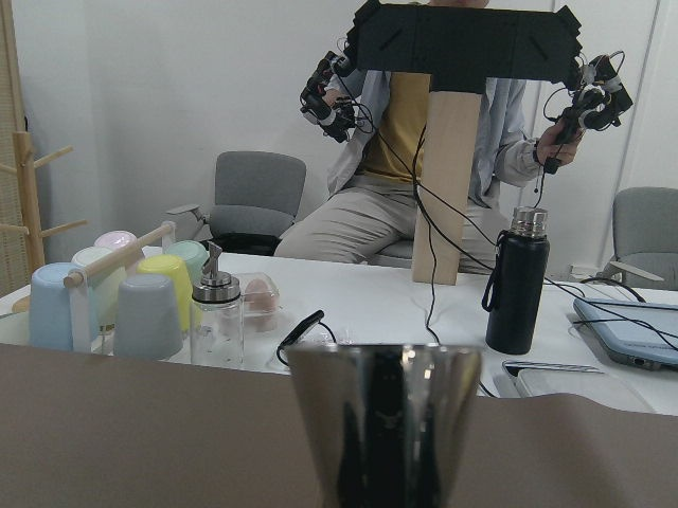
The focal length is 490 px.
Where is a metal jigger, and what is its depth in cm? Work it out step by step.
Position in the image: (385, 407)
Opposite edges: (305, 425), (464, 425)
Size in pixels = 464 - 305 = 159 px
Real size ~ 4.6 cm
Depth = focal length * real size / size in pixels = 490 * 4.6 / 159 = 14.2 cm
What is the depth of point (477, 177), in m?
1.38
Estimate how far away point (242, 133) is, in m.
2.28
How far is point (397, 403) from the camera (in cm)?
13.1
